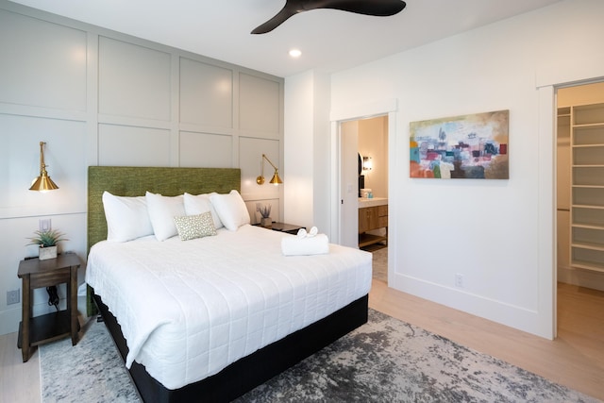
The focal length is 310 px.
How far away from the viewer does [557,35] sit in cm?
249

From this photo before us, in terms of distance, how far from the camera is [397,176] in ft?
11.7

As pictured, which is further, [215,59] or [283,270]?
[215,59]

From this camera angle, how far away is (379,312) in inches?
120

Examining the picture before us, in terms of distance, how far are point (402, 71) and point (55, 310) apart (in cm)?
419

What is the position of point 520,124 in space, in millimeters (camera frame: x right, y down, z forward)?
(1881, -666, 2678)

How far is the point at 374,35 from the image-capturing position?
10.1ft

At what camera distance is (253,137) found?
4195 mm

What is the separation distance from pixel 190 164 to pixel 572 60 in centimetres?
368

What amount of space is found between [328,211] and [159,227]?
2.27 m

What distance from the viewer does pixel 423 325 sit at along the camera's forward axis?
280 centimetres

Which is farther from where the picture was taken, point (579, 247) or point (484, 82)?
point (579, 247)

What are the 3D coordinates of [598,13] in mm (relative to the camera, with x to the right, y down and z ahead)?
(2210, -1399, 2316)

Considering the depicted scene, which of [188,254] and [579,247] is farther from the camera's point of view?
[579,247]

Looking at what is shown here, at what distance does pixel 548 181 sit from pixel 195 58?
12.2ft

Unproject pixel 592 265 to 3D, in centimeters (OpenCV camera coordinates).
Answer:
(327, 72, 351)

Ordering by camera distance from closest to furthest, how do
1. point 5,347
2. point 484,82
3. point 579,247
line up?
point 5,347, point 484,82, point 579,247

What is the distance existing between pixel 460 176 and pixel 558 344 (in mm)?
1565

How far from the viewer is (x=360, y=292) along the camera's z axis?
2.40 meters

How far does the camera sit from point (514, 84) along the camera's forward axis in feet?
8.86

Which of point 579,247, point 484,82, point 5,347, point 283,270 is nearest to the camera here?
point 283,270

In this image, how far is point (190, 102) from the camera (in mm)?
3586

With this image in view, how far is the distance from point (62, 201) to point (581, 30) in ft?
14.9
